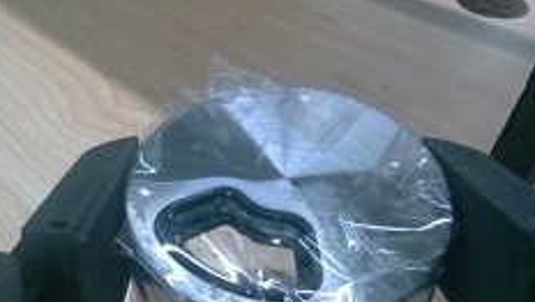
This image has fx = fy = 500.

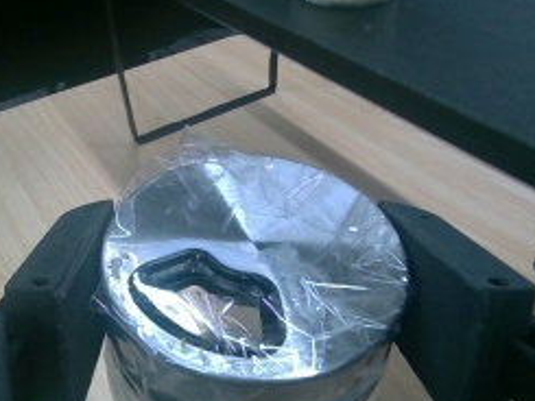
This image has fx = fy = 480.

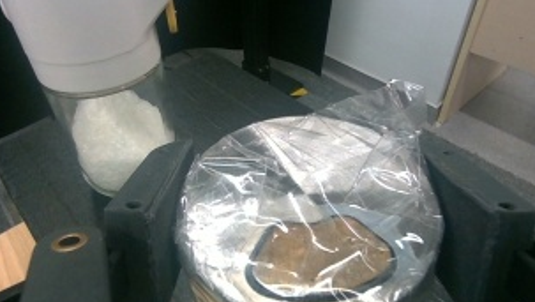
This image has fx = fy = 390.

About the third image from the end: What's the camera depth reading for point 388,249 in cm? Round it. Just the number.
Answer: 8
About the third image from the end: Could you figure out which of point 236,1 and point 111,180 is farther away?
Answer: point 236,1
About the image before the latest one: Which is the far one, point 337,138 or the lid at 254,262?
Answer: point 337,138
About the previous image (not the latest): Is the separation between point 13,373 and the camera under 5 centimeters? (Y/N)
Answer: N
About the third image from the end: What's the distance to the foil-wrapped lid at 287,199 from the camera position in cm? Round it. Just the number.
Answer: 9
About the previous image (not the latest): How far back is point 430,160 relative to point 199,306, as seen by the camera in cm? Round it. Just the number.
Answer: 51
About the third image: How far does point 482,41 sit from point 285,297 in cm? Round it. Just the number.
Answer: 152
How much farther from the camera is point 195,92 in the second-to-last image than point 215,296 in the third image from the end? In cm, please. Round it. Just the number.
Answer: 64
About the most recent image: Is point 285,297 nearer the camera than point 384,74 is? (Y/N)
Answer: Y
